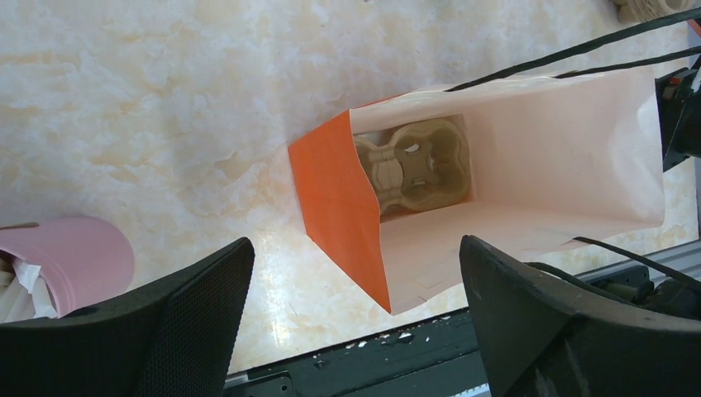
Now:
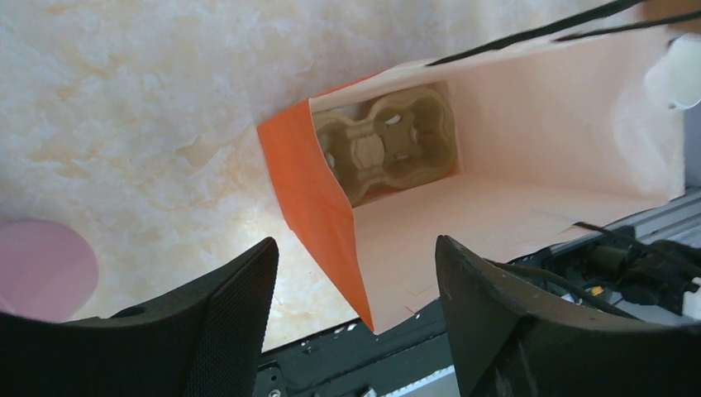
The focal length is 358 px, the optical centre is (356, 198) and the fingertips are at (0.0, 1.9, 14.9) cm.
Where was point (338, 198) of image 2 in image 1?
[367, 196]
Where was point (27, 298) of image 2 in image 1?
[67, 287]
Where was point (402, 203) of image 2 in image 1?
[417, 222]
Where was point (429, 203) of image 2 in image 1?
[443, 223]
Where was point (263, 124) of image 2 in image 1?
[294, 144]
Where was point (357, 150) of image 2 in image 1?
[378, 172]
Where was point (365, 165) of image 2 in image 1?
[385, 187]
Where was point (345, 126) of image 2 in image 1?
[369, 150]
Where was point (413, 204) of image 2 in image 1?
[428, 224]
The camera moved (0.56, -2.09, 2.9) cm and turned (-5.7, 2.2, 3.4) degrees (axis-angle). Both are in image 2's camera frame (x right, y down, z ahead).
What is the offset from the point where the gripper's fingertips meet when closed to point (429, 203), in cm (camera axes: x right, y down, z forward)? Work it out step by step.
Match in image 1: (443, 223)
Lens distortion: small
Without the rotation = (443, 223) rotated by (5.7, -2.2, -3.4) degrees = (429, 183)
Disparity in y = 183 - 203 = -20 px
Pixels from centre = 183 - 198 = -15 px
Depth = (focal length * move down - pixels from centre * move ahead) / disparity = (358 * (-2.09) - (-15) * 2.9) / (-20) = (-748.22 - (-43.5)) / (-20) = -704.72 / (-20) = 35.2 cm
Right of the camera = (x - centre x) * depth / focal length = (429 - 356) * 35.2 / 358 = 7.2 cm
Down from the camera = (y - centre y) * depth / focal length = (203 - 198) * 35.2 / 358 = 0.5 cm
From the fingertips = (right, down, depth) - fingertips = (7.2, 0.5, 35.2) - (0.0, 1.9, 14.9) = (7.2, -1.4, 20.3) cm
Between the fingers? no
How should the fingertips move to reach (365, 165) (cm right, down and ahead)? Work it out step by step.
Match in image 1: (385, 187)
Lens distortion: small
Without the rotation = (385, 187) rotated by (5.7, -2.2, -3.4) degrees = (370, 150)
Disparity in y = 150 - 165 = -15 px
Pixels from centre = 150 - 198 = -48 px
Depth = (focal length * move down - pixels from centre * move ahead) / disparity = (358 * (-2.09) - (-48) * 2.9) / (-15) = (-748.22 - (-139.2)) / (-15) = -609.02 / (-15) = 40.6 cm
Right of the camera = (x - centre x) * depth / focal length = (365 - 356) * 40.6 / 358 = 1.0 cm
Down from the camera = (y - centre y) * depth / focal length = (165 - 198) * 40.6 / 358 = -3.7 cm
From the fingertips = (right, down, depth) - fingertips = (1.0, -3.7, 40.6) - (0.0, 1.9, 14.9) = (1.0, -5.6, 25.7) cm
Between the fingers? no
